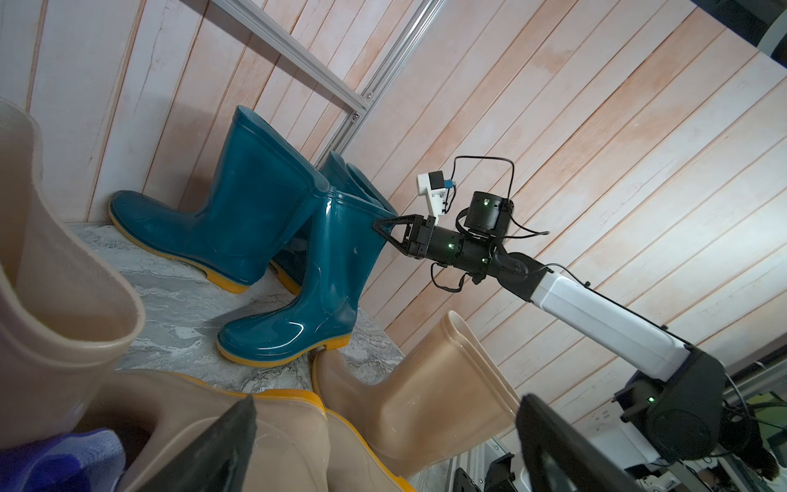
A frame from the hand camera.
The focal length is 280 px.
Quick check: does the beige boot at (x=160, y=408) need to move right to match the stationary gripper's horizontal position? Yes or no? yes
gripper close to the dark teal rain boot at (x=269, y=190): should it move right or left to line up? left
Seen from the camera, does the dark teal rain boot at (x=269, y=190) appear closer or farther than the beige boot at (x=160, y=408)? farther
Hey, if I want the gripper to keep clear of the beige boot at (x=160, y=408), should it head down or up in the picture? up
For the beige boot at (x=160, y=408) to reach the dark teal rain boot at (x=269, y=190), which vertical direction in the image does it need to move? up
